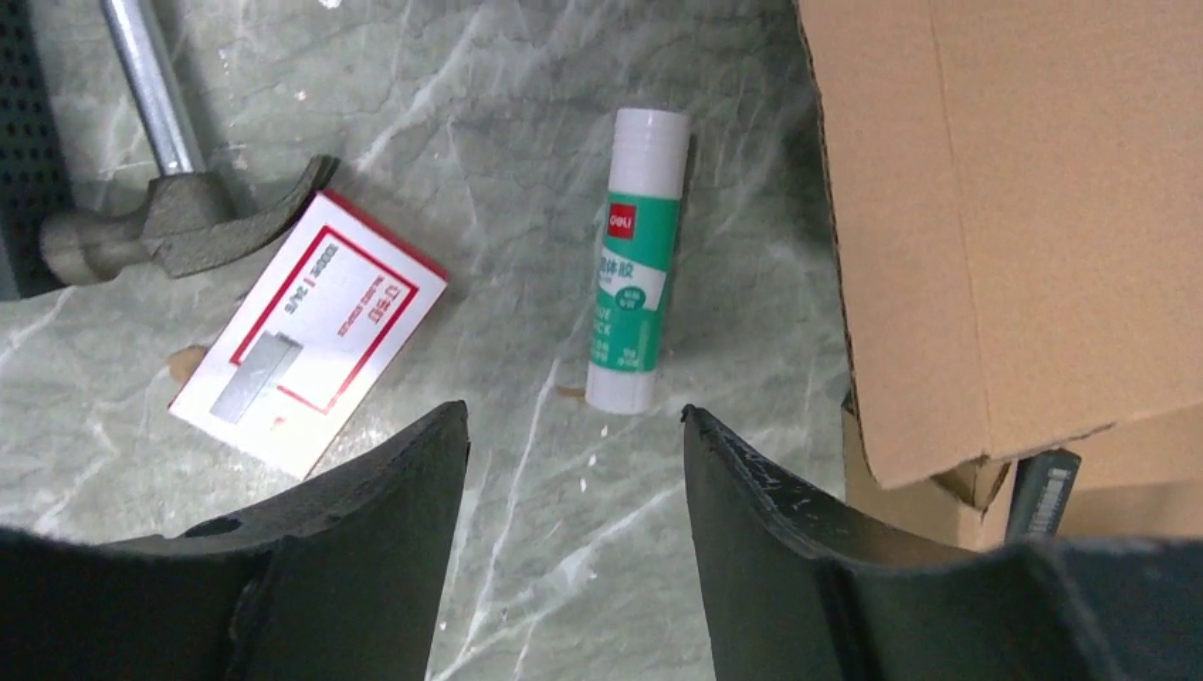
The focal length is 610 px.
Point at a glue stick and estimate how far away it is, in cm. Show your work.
Position in the image: (649, 131)
Opposite edges: (618, 413), (655, 109)
Size in pixels = √((655 - 618)² + (413 - 109)²) = 306 px
Real size ≈ 8.0 cm
Distance from the camera = focal length · real size / size in pixels = 610 · 8.0 / 306 = 15.9 cm
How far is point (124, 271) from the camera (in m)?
0.154
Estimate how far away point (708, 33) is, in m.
0.165
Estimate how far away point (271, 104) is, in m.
0.150
